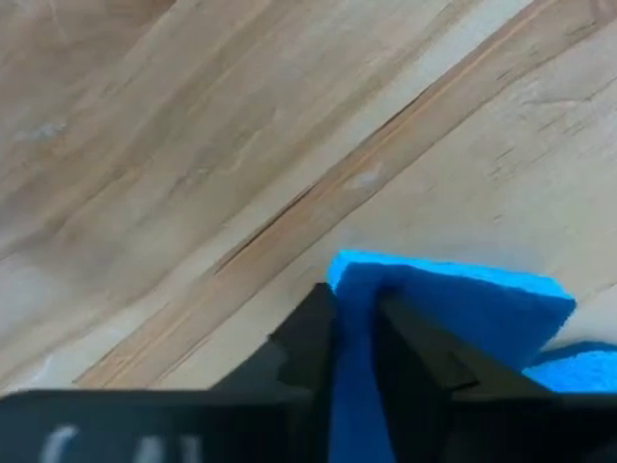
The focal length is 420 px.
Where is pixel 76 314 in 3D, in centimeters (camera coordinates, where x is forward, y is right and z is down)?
(9.6, -5.3, 1.9)

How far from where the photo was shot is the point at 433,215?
9.7 centimetres

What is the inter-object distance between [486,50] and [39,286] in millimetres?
105

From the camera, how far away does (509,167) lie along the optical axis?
0.09 m

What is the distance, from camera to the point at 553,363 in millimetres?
124

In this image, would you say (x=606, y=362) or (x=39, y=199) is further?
(x=606, y=362)

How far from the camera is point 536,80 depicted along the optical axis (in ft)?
0.28

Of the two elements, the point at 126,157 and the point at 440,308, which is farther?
the point at 440,308

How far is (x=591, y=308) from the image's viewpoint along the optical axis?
12.1 cm

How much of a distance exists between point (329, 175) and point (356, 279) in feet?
0.08

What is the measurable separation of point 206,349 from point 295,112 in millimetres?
63

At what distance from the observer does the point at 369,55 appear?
0.258ft

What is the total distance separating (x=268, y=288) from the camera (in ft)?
0.33

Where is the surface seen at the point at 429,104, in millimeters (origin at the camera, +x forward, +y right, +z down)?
(85, 25, -26)

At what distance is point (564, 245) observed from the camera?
107 mm

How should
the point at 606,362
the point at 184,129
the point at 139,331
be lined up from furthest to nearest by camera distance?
the point at 606,362
the point at 139,331
the point at 184,129

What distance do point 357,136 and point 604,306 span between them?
0.314 feet
